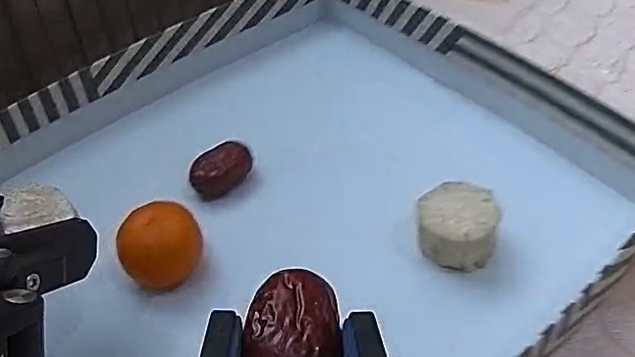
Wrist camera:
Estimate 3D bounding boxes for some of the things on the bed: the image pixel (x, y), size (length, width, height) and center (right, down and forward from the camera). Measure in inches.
1. small brown nut: [219, 170], [0.9, 0.6, 0.8], [-1.5, 0.0, 9.8] in

